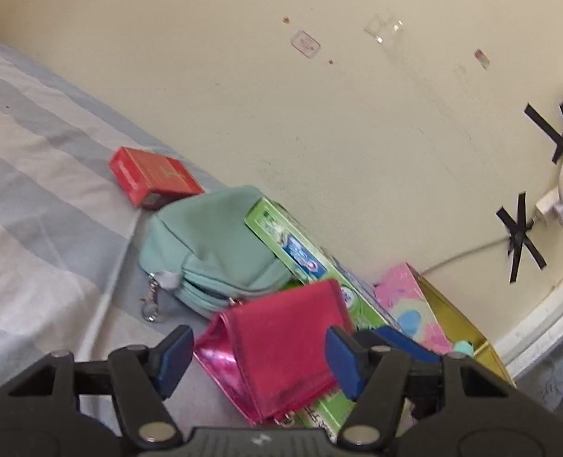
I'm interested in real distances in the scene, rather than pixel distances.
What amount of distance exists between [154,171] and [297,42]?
9.79 inches

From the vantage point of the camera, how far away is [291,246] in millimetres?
314

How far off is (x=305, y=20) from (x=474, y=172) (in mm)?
340

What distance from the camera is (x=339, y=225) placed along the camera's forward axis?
519mm

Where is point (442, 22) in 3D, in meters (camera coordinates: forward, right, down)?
(0.377, 0.224, -0.285)

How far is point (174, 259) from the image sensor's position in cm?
20.5

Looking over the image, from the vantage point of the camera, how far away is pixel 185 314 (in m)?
0.223

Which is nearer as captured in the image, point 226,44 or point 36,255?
point 36,255

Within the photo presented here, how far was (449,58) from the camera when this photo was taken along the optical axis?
15.80 inches

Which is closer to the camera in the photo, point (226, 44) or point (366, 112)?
point (226, 44)

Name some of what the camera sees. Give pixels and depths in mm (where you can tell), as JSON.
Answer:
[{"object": "mint zip pouch", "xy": [211, 250], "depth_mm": 234}, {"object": "red box", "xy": [151, 176], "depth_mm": 276}, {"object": "shiny pink wallet", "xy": [281, 347]}]

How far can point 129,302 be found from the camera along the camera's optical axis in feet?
0.644

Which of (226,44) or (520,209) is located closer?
(226,44)

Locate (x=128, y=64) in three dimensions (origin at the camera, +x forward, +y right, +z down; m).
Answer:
(0.387, -0.195, -0.220)

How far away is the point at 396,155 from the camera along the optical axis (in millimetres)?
471

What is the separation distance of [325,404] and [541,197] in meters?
0.580

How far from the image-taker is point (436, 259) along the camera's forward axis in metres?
0.563

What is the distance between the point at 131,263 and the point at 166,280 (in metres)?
0.044
